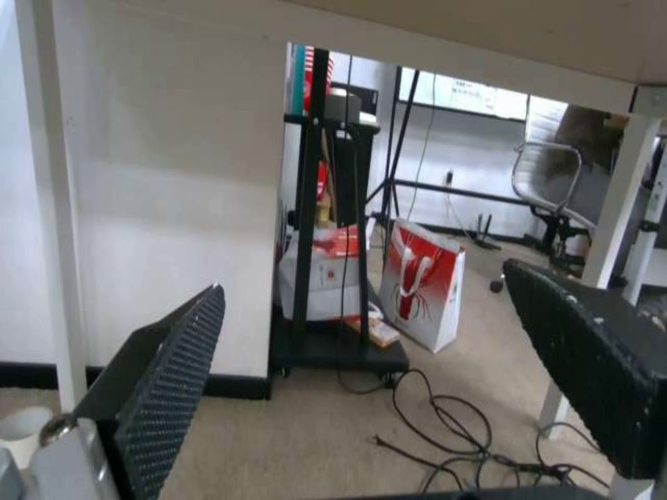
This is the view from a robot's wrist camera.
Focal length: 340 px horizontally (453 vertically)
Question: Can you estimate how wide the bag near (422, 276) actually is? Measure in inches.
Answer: My estimate is 11.7 in.

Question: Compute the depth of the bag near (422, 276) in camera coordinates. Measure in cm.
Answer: Somewhere near 122.8 cm.

